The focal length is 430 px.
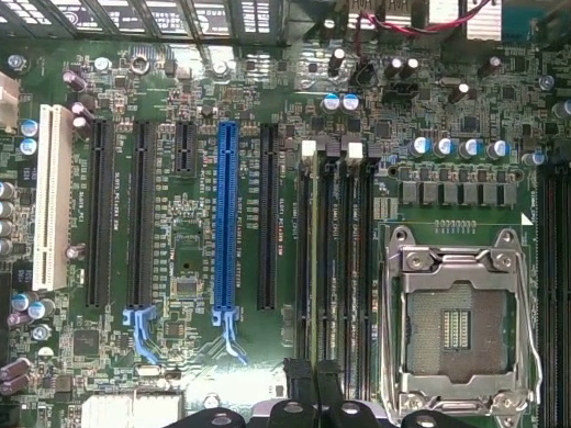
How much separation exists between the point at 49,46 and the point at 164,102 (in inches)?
2.52

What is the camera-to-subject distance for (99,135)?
8.21 inches

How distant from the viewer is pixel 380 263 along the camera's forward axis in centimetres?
21.8

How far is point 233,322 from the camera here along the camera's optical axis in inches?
8.11

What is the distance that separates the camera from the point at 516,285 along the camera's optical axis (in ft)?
0.71

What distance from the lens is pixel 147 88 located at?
0.22m

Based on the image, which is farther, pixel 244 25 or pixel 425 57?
pixel 425 57

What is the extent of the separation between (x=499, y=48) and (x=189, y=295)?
206 mm

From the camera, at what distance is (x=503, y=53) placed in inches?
8.92

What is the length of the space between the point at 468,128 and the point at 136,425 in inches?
8.70

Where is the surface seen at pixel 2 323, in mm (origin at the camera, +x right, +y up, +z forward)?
(-131, -51, 200)

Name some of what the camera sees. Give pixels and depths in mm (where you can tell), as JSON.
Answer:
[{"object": "white latches", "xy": [310, 148], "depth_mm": 201}, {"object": "board", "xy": [194, 273], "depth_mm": 215}, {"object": "socket", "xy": [458, 328], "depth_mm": 217}, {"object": "ram", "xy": [314, 261]}]

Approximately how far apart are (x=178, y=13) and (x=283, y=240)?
116 millimetres

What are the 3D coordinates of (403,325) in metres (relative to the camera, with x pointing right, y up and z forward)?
(0.059, -0.056, 0.214)

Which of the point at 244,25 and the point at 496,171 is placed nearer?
the point at 244,25

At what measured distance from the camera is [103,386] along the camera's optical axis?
21.1 cm

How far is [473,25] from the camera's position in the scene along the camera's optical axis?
0.20 m
